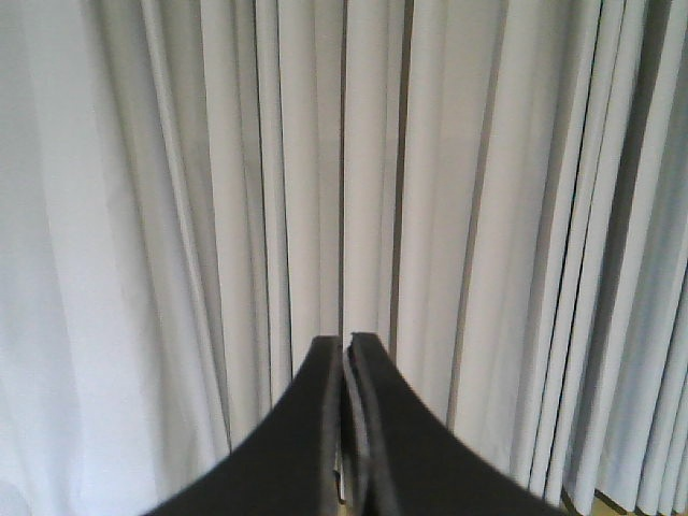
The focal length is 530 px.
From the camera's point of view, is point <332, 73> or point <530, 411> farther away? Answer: Point <530, 411> is more distant.
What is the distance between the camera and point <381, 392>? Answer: Maybe 0.090 m.
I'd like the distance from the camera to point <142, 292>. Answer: Approximately 0.966 m.
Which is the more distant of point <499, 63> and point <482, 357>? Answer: Point <482, 357>, it's more distant.
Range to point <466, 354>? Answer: Point <466, 354> sits about 1.087 m away.
